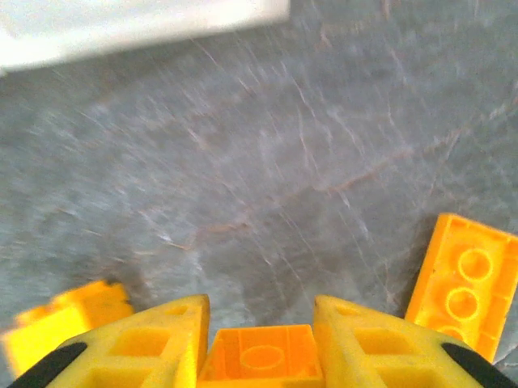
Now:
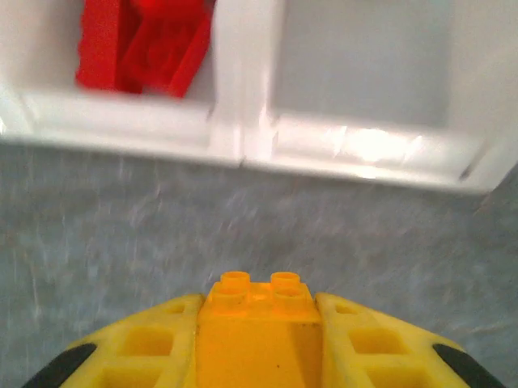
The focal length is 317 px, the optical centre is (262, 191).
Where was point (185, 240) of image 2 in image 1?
[1, 186]
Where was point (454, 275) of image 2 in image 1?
[308, 128]
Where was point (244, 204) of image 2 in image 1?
[55, 125]
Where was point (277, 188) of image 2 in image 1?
[86, 96]
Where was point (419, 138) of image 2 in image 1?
out of view
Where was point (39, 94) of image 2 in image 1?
out of view
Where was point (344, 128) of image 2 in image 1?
out of view
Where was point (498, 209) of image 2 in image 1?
[339, 38]
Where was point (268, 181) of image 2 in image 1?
[74, 91]
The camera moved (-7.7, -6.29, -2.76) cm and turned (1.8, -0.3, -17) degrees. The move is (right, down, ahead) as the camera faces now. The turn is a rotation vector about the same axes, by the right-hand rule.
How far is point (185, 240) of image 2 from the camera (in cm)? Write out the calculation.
Match in image 1: (1, 186)
Lens distortion: small
Corrected for the turn = (1, 186) rotated by (-1.8, 0.3, 17) degrees = (16, 121)
Shift in x = 16 − 185 = -169 px
Pixels from centre = 16 − 262 = -246 px
Depth = (focal length × move right − pixels from centre × move ahead) ÷ shift = (317 × (-7.7) − (-246) × (-2.76)) ÷ (-169) = (-2440.9 − 678.96) ÷ (-169) = -3119.86 ÷ (-169) = 18.5 cm
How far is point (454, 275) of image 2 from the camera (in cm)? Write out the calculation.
Match in image 1: (308, 128)
Lens distortion: small
Corrected for the turn = (308, 128) rotated by (-1.8, 0.3, 17) degrees = (324, 154)
Shift in x = 324 − 454 = -130 px
Pixels from centre = 324 − 262 = 62 px
Depth = (focal length × move right − pixels from centre × move ahead) ÷ shift = (317 × (-7.7) − 62 × (-2.76)) ÷ (-130) = (-2440.9 − (-171.12)) ÷ (-130) = -2269.78 ÷ (-130) = 17.5 cm
